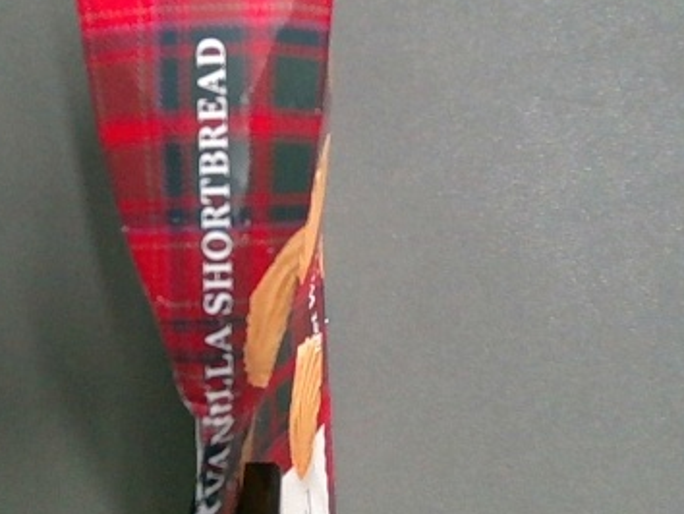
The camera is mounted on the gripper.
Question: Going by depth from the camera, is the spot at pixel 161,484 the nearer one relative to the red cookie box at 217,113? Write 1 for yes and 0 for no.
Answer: 0

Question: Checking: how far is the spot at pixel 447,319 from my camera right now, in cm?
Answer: Maybe 22.3 cm.

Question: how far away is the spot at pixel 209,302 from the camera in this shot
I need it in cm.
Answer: Looks like 12.5 cm.

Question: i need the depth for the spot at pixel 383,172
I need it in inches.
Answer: I'd say 8.5 in.

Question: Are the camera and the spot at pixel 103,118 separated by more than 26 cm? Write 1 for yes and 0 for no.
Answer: 0

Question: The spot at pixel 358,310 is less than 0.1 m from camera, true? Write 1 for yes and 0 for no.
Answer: 0

